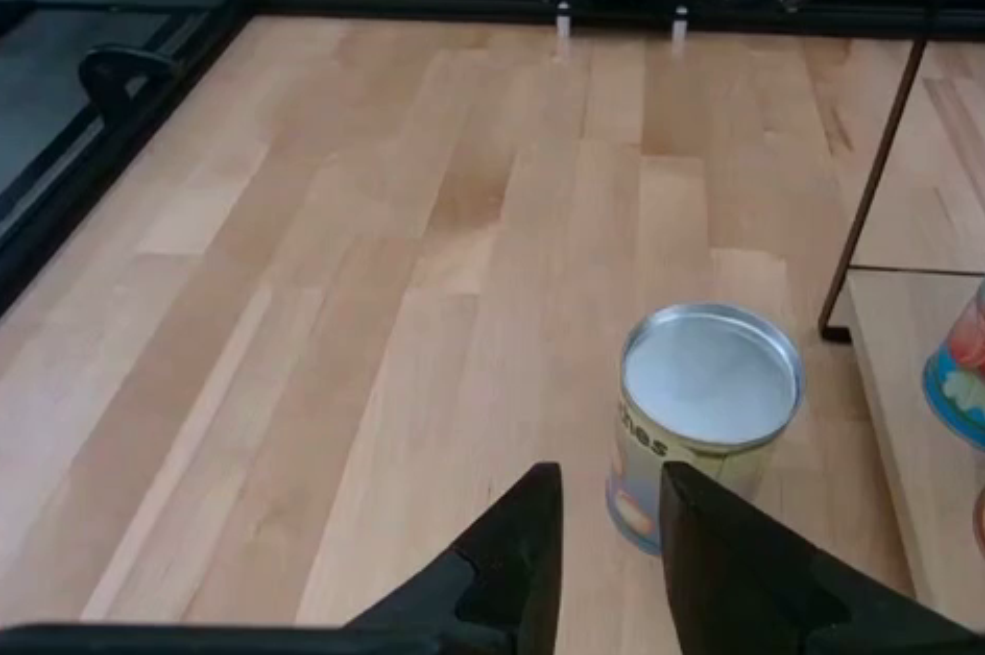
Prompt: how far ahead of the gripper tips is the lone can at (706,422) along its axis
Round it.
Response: 0.12 m forward.

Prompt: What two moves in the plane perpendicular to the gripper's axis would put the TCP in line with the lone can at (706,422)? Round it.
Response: 0.05 m right / 0.04 m down.

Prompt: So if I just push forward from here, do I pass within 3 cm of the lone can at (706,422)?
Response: no

